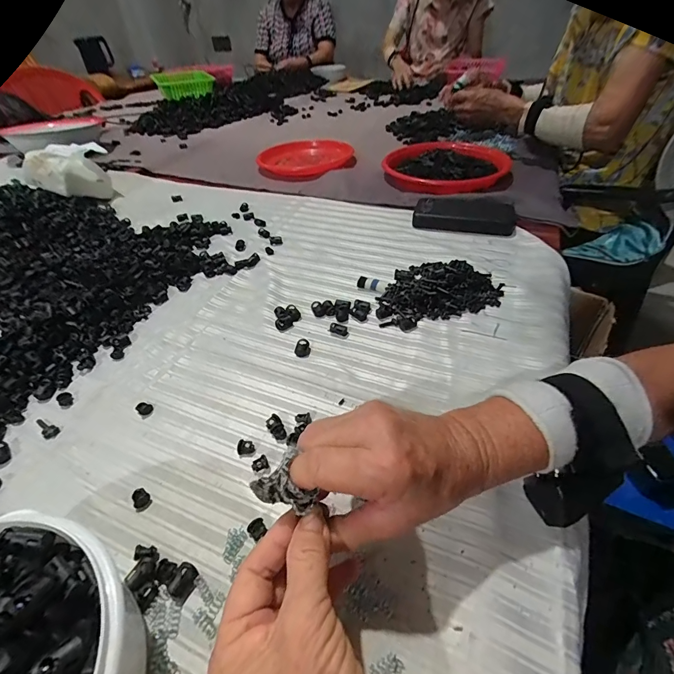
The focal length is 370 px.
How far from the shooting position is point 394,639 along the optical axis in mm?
224

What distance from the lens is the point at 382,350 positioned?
0.40m

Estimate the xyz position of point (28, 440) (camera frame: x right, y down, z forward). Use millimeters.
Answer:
(-282, 94, 336)

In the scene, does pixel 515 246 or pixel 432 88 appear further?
pixel 432 88

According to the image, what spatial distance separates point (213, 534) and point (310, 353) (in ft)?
0.63

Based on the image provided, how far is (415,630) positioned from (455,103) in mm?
781

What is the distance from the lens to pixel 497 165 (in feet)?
2.07

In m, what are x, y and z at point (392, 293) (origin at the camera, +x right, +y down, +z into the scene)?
(0.069, -0.054, 0.456)

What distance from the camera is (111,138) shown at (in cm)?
100.7

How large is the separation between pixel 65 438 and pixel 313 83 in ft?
4.24

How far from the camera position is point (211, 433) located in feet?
1.10

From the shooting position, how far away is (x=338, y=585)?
0.797 feet

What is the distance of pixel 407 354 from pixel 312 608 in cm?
26.2

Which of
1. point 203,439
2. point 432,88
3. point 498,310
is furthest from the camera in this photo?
point 432,88

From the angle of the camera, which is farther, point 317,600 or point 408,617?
point 408,617

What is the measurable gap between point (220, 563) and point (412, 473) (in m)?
0.16

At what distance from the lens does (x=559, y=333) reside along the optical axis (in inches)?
15.31

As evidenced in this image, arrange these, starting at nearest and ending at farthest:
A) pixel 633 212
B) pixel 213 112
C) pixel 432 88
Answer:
pixel 633 212 < pixel 432 88 < pixel 213 112

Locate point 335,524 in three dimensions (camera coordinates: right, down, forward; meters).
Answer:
(-0.001, 0.110, 0.215)

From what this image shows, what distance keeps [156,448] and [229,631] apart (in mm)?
190

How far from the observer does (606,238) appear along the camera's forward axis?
2.205 ft

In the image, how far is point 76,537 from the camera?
20.6 cm

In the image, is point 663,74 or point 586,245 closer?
point 663,74
